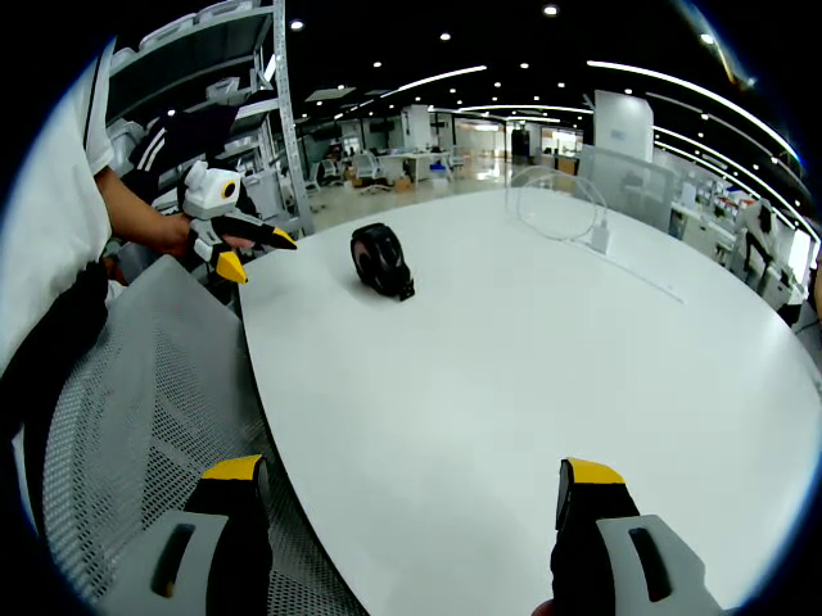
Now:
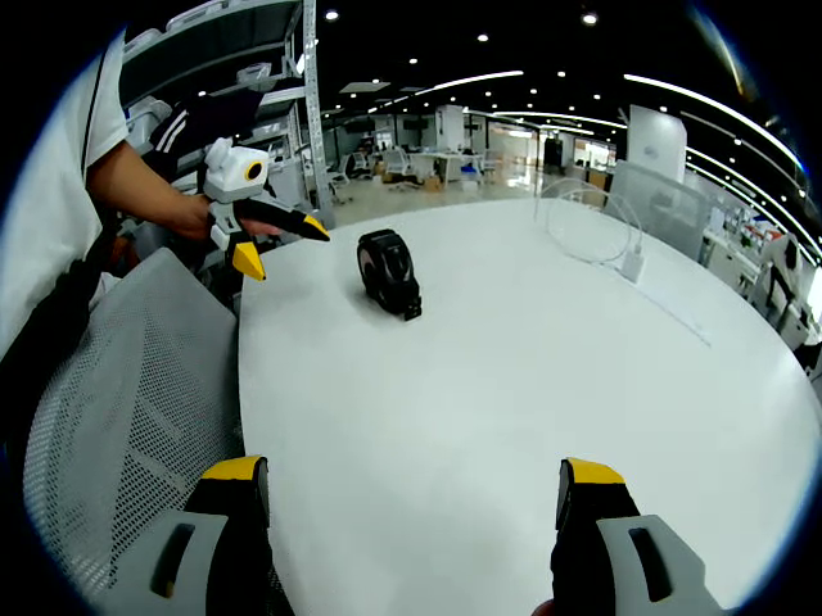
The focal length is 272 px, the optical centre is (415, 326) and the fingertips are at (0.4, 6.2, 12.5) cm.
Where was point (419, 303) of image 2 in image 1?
[411, 284]
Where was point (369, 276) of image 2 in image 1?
[364, 265]
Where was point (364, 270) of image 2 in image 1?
[358, 260]
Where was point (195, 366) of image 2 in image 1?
[207, 363]
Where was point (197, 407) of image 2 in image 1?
[215, 401]
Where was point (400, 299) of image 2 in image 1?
[393, 283]
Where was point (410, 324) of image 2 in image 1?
[404, 305]
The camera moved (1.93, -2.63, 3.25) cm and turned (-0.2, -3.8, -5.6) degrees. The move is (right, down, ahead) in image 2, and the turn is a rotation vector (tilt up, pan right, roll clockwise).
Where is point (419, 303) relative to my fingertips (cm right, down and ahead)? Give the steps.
Match in image 1: (411, 284)
Lens distortion: too large to triangulate
Depth by eye: about 31.2 cm
Right of the camera = (x - centre x) * depth / focal length = (419 - 415) * 31.2 / 272 = 0.5 cm
Down from the camera = (y - centre y) * depth / focal length = (303 - 326) * 31.2 / 272 = -2.6 cm
Offset = (right, down, depth) - fingertips = (0.5, -2.6, 31.2) - (0.4, 6.2, 12.5) = (0.1, -8.8, 18.7) cm
Between the fingers? no
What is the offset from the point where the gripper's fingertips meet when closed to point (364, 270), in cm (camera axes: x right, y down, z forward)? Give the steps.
Match in image 1: (358, 260)
Lens distortion: small
Without the rotation = (358, 260) rotated by (0.2, 3.8, 5.6) degrees = (383, 255)
Shift in x = 383 - 364 = 19 px
Pixels from centre = 383 - 415 = -32 px
Depth = (focal length * move right - pixels from centre * move ahead) / shift = (272 * 1.93 - (-32) * 3.25) / 19 = (524.96 - (-104)) / 19 = 628.96 / 19 = 33.1 cm
Right of the camera: about -6.4 cm
Down from the camera: about -7.1 cm
Offset = (right, down, depth) - fingertips = (-6.4, -7.1, 33.1) - (0.4, 6.2, 12.5) = (-6.8, -13.3, 20.6) cm
Between the fingers? no
